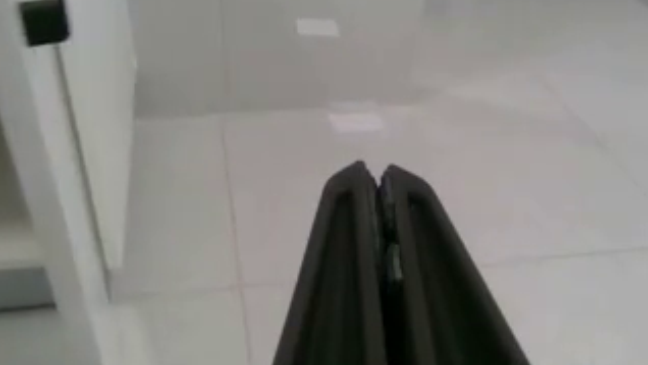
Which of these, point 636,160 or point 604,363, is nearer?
point 604,363

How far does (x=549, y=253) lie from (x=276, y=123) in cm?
55.9

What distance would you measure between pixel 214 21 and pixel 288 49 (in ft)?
0.497

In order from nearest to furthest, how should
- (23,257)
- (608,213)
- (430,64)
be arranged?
1. (23,257)
2. (608,213)
3. (430,64)

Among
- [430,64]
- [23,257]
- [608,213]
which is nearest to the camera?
[23,257]

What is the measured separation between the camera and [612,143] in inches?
49.99

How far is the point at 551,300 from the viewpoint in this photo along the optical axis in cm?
95.9

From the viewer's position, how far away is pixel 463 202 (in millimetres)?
1122

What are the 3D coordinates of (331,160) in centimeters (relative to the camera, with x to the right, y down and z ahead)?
(1.4, -3.7, 120.0)

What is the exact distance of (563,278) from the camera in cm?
99.6

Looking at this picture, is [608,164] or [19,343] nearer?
[19,343]

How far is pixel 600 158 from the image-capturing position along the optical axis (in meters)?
1.234

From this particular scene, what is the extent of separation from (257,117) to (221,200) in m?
0.254

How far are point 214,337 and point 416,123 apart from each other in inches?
24.39

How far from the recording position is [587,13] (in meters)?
1.720

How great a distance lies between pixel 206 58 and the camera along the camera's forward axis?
129.4 centimetres

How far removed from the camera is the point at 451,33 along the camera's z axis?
5.273 feet

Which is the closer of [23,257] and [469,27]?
[23,257]

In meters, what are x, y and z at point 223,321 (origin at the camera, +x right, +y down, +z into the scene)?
(-0.138, 0.193, 0.915)

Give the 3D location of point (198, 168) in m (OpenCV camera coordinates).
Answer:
(-0.218, -0.022, 1.172)

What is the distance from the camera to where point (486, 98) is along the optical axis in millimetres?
1381

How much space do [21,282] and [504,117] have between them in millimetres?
918

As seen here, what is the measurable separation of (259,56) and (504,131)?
497 mm
